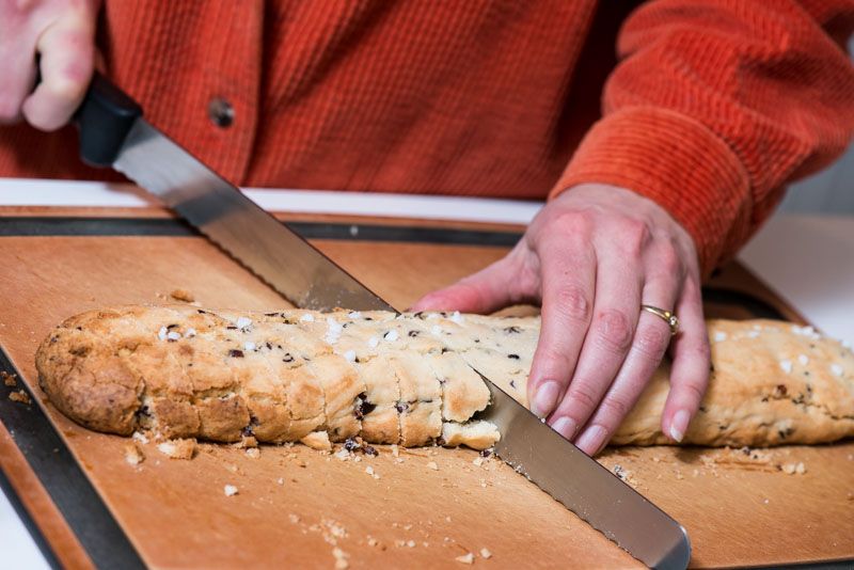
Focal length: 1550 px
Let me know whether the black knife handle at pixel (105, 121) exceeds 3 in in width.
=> no
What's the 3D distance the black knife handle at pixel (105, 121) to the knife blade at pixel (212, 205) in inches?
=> About 2.7 in.
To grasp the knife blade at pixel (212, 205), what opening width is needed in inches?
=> Probably around 1.1 in.
